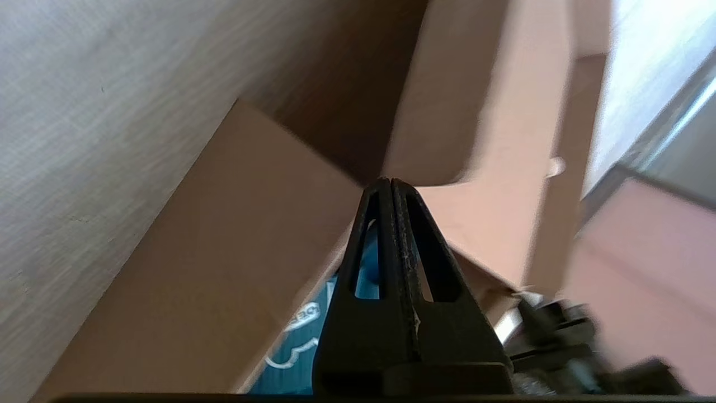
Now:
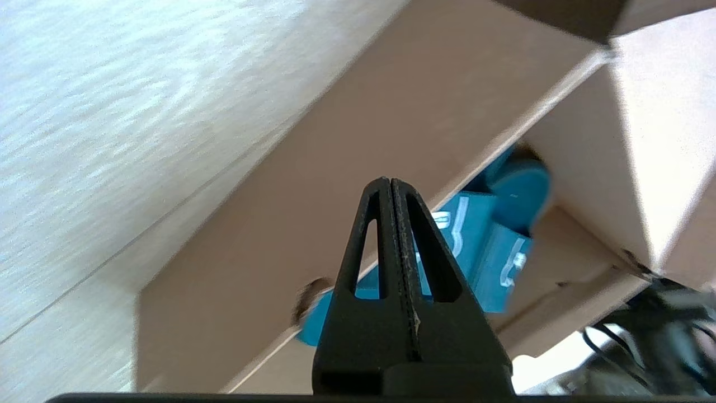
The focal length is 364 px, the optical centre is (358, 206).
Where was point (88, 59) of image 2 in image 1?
out of view
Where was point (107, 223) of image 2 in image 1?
out of view
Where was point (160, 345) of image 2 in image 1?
out of view
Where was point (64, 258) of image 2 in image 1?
out of view
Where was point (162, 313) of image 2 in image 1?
out of view
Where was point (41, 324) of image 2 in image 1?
out of view
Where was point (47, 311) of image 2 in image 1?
out of view
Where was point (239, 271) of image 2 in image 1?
out of view
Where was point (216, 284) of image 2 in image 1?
out of view
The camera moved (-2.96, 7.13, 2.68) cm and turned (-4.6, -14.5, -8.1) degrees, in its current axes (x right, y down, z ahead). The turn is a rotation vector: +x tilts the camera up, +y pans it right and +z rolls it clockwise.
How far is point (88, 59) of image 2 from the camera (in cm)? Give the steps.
In image 1: out of view, so can't triangulate
Estimated depth ≈ 14.4 cm
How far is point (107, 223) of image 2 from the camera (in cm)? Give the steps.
In image 1: out of view, so can't triangulate
Estimated depth ≈ 20.6 cm
